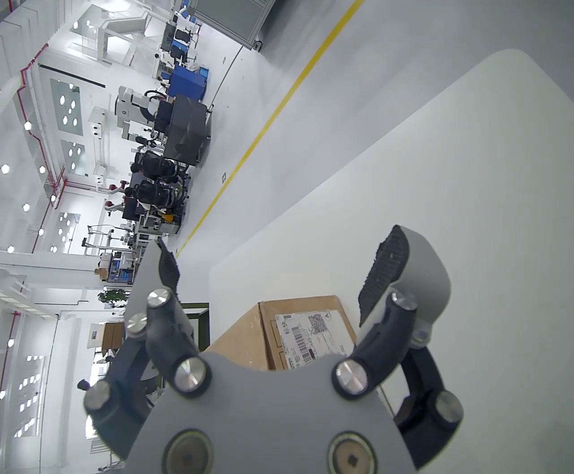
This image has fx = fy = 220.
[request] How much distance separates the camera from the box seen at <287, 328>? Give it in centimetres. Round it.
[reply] 26cm
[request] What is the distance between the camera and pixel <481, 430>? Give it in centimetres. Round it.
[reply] 19cm
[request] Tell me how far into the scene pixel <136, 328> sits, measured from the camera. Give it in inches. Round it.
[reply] 3in
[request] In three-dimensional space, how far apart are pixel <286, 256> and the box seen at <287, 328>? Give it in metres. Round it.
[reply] 0.25m
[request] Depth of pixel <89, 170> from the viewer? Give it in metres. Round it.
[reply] 6.06m
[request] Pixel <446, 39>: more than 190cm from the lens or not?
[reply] no
